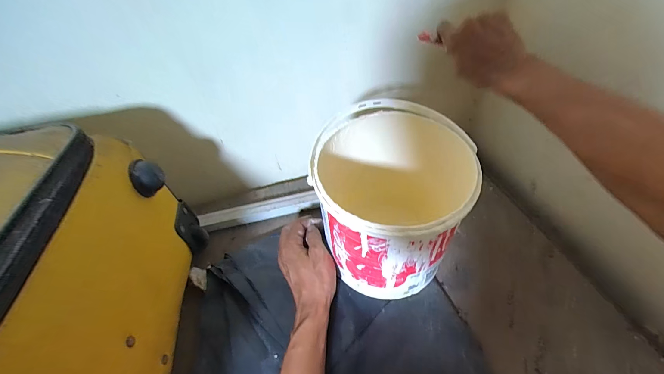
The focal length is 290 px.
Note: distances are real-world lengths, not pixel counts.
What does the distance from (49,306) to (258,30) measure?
0.42 meters

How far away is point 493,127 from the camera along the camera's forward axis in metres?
0.56

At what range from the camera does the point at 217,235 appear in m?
0.49

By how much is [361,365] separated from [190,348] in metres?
0.21

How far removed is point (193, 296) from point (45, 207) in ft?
0.69

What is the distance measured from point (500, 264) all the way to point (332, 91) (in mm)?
387

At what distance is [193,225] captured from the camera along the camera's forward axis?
461 millimetres

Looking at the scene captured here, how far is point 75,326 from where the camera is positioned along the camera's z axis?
0.791 feet

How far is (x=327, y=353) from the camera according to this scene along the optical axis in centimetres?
35.0

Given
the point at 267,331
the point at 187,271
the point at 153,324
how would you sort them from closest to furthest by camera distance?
the point at 153,324 < the point at 267,331 < the point at 187,271

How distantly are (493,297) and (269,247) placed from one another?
32.0 centimetres

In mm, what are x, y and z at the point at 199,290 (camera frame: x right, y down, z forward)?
(-184, 143, 407)

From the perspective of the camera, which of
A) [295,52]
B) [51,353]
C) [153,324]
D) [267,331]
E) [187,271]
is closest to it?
[51,353]

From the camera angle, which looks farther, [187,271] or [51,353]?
[187,271]

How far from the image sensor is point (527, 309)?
1.215ft

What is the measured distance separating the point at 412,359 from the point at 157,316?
0.977 ft

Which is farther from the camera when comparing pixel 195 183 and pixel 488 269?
pixel 195 183

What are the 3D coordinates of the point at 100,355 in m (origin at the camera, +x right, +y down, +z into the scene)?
(-0.213, 0.155, 0.269)

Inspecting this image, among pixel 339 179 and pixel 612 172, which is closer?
pixel 612 172

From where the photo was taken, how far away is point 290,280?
37.9 cm

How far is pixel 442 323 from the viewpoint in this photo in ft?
1.20

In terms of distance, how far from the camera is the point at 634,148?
0.22 m

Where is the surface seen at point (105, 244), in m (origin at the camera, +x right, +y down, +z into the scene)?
(-0.213, 0.054, 0.276)
